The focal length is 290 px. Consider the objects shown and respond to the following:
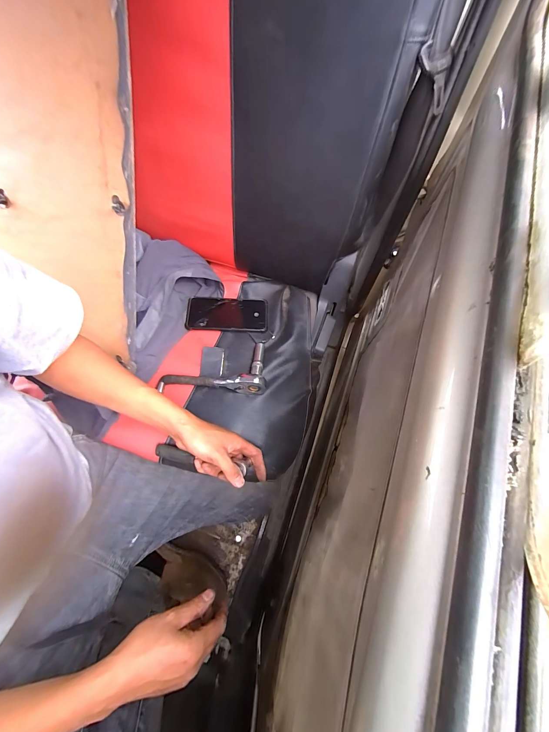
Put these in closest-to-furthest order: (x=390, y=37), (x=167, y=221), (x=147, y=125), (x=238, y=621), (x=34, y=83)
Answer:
(x=390, y=37) → (x=34, y=83) → (x=147, y=125) → (x=167, y=221) → (x=238, y=621)

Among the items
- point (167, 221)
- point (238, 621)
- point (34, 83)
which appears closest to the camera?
point (34, 83)

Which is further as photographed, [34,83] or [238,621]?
[238,621]

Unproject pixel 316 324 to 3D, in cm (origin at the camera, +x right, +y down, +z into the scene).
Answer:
(8.9, -8.6, 61.1)

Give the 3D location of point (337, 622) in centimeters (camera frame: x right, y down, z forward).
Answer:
(5.6, 22.8, 25.3)

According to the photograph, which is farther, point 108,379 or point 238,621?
point 238,621

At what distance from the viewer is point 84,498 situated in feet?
1.455

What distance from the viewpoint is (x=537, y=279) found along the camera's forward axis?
166 millimetres

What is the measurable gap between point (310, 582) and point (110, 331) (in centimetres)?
48.0

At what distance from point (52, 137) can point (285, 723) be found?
75.9 cm

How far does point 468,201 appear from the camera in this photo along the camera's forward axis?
311 millimetres

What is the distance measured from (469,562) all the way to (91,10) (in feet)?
1.948

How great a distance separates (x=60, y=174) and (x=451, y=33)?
529 millimetres

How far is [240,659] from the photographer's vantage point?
0.577 m

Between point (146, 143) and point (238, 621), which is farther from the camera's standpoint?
point (238, 621)

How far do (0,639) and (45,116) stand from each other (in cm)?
63.9

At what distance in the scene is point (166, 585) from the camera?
56.5 centimetres

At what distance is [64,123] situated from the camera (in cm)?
37.8

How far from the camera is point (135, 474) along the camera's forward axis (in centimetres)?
49.6

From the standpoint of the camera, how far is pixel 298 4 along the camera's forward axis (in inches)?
12.66

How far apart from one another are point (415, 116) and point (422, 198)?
13.2 cm

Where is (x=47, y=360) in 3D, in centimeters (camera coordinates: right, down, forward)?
(-25.9, -0.5, 32.9)

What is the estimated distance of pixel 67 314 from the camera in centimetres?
33.3
